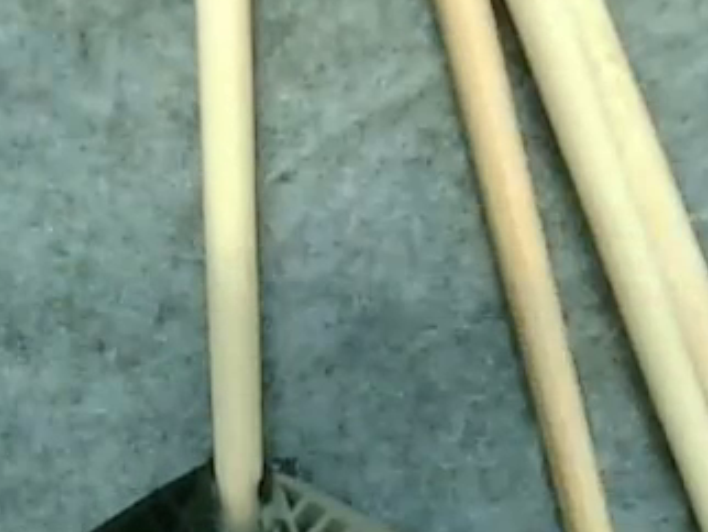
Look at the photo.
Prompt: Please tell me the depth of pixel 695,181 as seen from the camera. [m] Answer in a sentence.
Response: Pixel 695,181 is at a depth of 0.122m.

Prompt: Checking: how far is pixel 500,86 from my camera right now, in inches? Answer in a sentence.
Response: Looking through the camera, pixel 500,86 is about 4.6in away.

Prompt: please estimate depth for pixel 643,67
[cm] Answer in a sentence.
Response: In camera coordinates, pixel 643,67 has a depth of 11.8cm.

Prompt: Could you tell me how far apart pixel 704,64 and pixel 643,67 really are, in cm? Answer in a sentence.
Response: The actual distance between pixel 704,64 and pixel 643,67 is close to 0.7cm.

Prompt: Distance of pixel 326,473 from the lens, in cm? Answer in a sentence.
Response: Pixel 326,473 appears at a camera distance of 12.8cm.

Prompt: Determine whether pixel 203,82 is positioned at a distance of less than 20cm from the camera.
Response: yep

